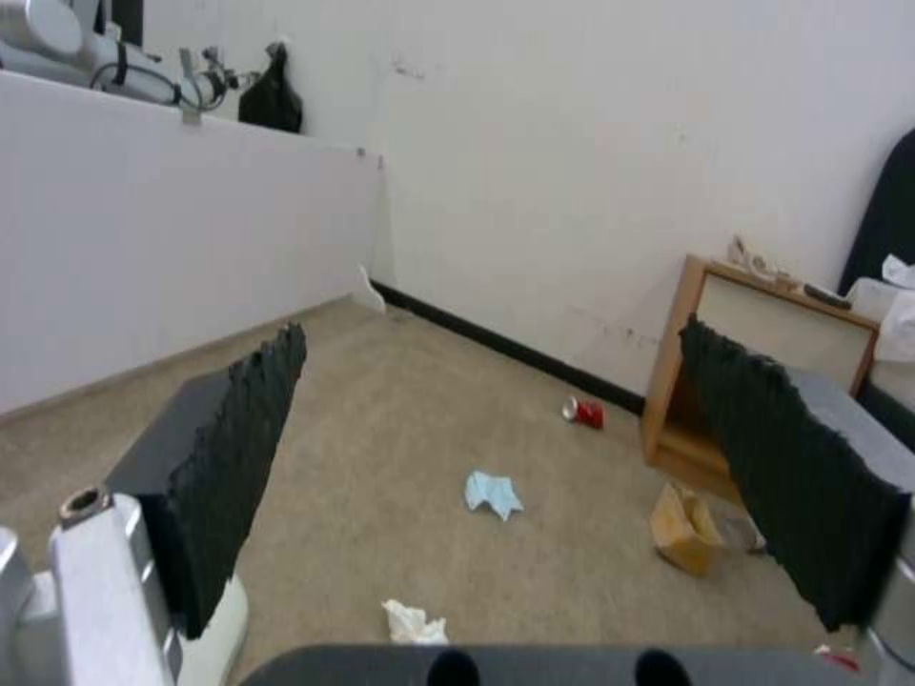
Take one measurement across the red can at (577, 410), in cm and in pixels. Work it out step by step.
Real span: about 11.9 cm
Edges: (563, 407), (603, 417)
Span in the image = sqrt((603 - 563)^2 + (417 - 407)^2) = 41 px
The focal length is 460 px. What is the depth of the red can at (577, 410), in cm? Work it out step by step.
Depth = focal length * real span / span in the image = 460 * 11.9 / 41 = 133.5 cm
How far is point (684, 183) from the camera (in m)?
1.417
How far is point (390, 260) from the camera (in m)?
1.758
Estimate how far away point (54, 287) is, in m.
0.760
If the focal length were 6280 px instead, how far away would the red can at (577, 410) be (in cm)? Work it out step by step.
Depth = focal length * real span / span in the image = 6280 * 11.9 / 41 = 1822.7 cm
